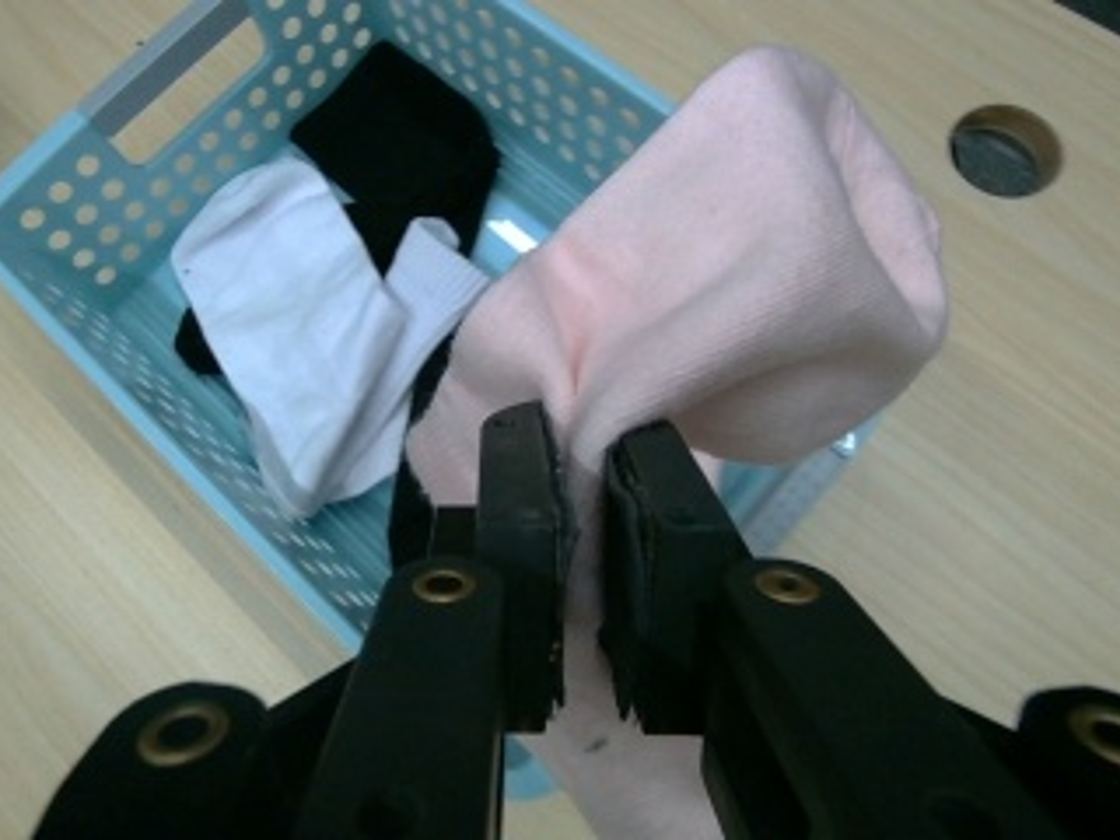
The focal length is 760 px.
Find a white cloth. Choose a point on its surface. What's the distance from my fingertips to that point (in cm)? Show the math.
Where the fingertips would meet: at (566, 463), depth ≈ 11.2 cm
White cloth: at (323, 330), depth ≈ 31.1 cm
Ahead = object depth - fingertip depth = 31.1 - 11.2 = 19.9 cm
Right of the fingertips ≈ -8.3 cm
Down from the fingertips ≈ -4.3 cm
Total distance = sqrt(ahead^2 + right^2 + down^2) = sqrt(19.9^2 + (-8.3)^2 + (-4.3)^2) = 22.0 cm
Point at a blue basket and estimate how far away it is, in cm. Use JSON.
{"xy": [78, 218], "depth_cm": 31.1}
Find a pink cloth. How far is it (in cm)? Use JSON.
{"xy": [726, 302], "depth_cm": 9.5}
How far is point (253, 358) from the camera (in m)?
0.322
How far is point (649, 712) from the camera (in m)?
0.081
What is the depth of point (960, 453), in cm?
31.1
